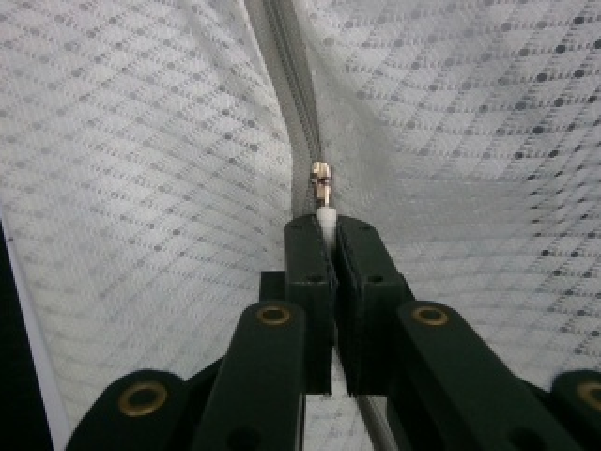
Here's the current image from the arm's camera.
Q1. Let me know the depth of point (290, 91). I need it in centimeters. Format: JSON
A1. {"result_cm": 11.0}

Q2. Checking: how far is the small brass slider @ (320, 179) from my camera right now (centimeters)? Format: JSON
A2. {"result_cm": 11.7}

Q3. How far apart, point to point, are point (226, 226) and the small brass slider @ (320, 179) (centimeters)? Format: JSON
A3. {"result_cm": 3.7}

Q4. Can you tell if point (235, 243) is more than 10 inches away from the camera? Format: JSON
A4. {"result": false}

